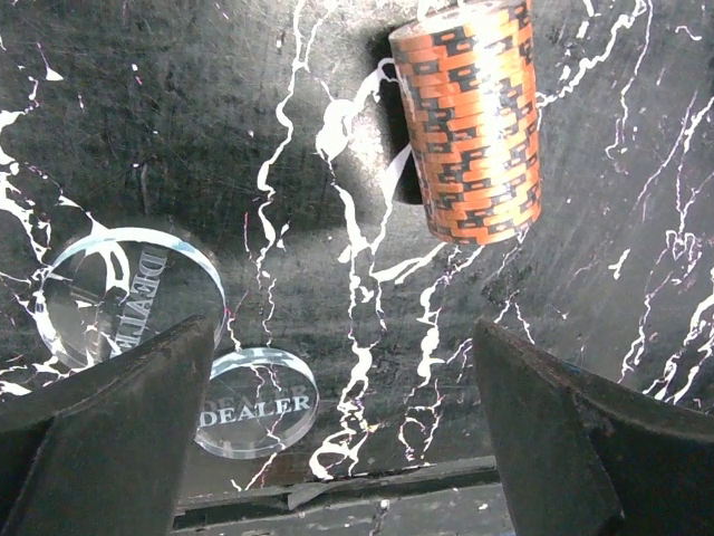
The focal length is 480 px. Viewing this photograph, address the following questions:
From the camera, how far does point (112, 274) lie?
0.550 ft

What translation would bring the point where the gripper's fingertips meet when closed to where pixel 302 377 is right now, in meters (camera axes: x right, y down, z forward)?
(-0.019, 0.030, 0.065)

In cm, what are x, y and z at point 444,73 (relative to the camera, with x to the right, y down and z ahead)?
(2.4, -5.2, 13.0)

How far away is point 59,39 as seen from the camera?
13.1 centimetres

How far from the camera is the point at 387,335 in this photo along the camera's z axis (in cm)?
21.8

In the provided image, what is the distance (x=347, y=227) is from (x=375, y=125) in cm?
3.9

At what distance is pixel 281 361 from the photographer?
0.680ft

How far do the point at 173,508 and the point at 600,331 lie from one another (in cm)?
22.7

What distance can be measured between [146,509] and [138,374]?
0.030m

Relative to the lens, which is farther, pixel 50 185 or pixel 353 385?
pixel 353 385

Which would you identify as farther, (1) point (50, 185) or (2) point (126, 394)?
(1) point (50, 185)

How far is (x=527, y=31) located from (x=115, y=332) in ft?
0.557

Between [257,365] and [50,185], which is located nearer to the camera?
[50,185]

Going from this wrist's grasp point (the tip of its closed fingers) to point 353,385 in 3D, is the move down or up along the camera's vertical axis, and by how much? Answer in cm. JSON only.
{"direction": "down", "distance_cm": 3.6}

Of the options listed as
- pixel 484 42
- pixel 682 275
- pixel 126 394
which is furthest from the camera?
pixel 682 275

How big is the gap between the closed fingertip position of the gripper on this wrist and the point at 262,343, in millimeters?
64

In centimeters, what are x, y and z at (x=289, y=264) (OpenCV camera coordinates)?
(-2.6, -0.2, 18.6)

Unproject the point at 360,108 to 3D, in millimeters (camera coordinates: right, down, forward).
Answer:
(1, -54, 164)

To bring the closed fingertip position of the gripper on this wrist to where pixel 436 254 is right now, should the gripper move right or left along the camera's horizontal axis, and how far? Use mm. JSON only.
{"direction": "right", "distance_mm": 38}

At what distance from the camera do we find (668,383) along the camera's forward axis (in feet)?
0.997

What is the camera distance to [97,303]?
0.563 feet

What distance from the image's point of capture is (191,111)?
14.9 centimetres

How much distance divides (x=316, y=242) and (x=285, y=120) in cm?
4.7

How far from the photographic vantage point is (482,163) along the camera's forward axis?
143 millimetres

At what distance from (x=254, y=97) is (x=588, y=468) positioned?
13.4 centimetres

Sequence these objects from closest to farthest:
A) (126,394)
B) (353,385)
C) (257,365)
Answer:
1. (126,394)
2. (257,365)
3. (353,385)

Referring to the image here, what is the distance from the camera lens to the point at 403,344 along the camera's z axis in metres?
0.224
